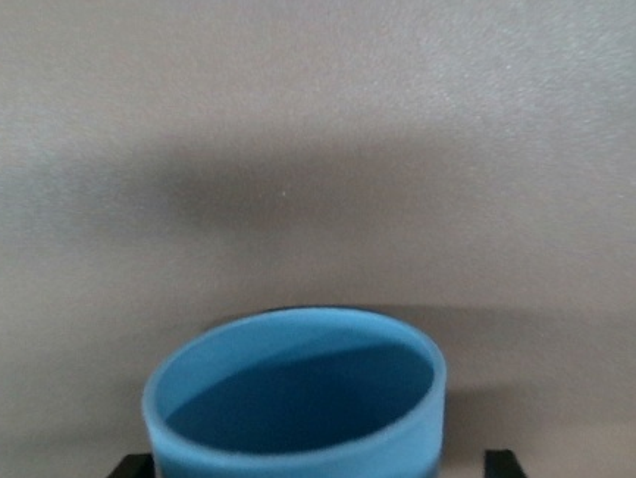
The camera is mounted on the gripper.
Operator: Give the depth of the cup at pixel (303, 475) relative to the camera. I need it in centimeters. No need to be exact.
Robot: 11
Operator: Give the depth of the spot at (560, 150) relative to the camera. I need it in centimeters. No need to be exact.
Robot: 16
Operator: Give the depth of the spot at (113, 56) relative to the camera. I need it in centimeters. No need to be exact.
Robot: 17
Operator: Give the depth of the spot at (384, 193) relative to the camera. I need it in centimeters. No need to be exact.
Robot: 17
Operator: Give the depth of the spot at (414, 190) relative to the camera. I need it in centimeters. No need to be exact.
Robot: 17
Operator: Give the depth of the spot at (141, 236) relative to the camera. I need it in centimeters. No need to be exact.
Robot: 18
